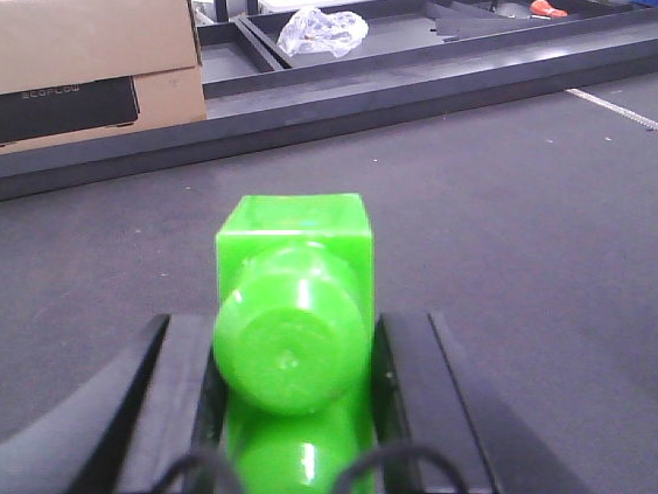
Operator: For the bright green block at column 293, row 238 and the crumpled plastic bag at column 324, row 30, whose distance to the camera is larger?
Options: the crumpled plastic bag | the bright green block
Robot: the crumpled plastic bag
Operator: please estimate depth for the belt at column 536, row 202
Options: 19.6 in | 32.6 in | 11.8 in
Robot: 32.6 in
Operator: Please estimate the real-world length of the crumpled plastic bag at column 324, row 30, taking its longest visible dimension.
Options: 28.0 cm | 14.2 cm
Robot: 28.0 cm
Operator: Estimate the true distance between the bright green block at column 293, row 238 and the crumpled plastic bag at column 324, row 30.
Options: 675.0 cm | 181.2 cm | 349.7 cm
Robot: 181.2 cm
